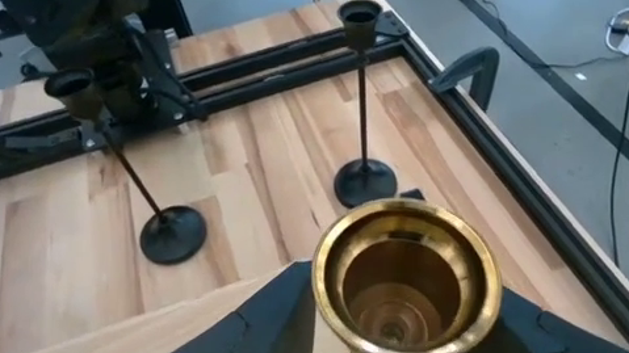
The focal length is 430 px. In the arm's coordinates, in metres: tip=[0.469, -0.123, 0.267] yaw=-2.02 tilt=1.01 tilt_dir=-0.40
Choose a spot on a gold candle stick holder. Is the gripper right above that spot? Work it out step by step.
Gold candle stick holder: pixel (403, 285)
Going straight down, the gripper lands at: (380, 273)
Gap right in the image ~ 0.004 m
Gap up in the image ~ -0.011 m
Image right, in the arm's axes = (cos(yaw), sin(yaw)) = (cos(-2.02), sin(-2.02)) = (-0.434, -0.901)
Image up, in the arm's axes = (-sin(yaw), cos(yaw)) = (0.901, -0.434)
Move = gap right * image right + gap up * image up = 0.004 * (-0.434, -0.901) + (-0.011) * (0.901, -0.434) = (-0.012, 0.001) m
Target = tip + move = (0.469, -0.123) + (-0.012, 0.001) = (0.457, -0.122) m
Distance to move = sqrt((-0.012)**2 + 0.001**2) = 0.012 m
Lined up (within 0.02 m)? 0.012 < 0.02, so yes
